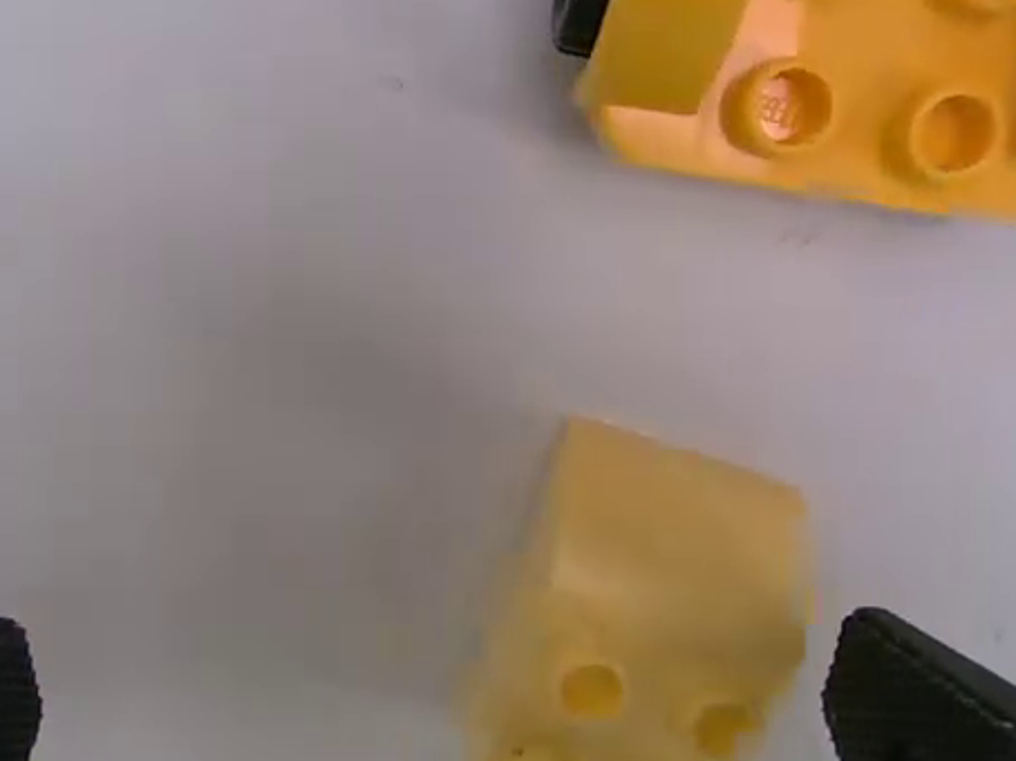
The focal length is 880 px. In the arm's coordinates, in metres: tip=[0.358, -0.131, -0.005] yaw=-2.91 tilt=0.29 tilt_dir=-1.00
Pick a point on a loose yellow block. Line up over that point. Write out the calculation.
Loose yellow block: pixel (652, 585)
Going straight down, the gripper lands at: (453, 564)
Offset right in the image ≈ 0.023 m
Offset up in the image ≈ 0.007 m (measured in the arm's xy plane; from this camera angle, the point appears below the landing spot)
Image right, in the arm's axes = (cos(yaw), sin(yaw)) = (cos(-2.91), sin(-2.91)) = (-0.973, -0.230)
Image up, in the arm's axes = (-sin(yaw), cos(yaw)) = (0.230, -0.973)
Move = offset right · image right + offset up · image up = 0.023 · (-0.973, -0.230) + 0.007 · (0.230, -0.973) = (-0.021, -0.012) m
Target = tip + move = (0.358, -0.131) + (-0.021, -0.012) = (0.337, -0.143) m
Length of the move = √((-0.021)² + (-0.012)²) = 0.024 m
Already lined up (within 0.02 m)? 0.024 ≥ 0.02, so no
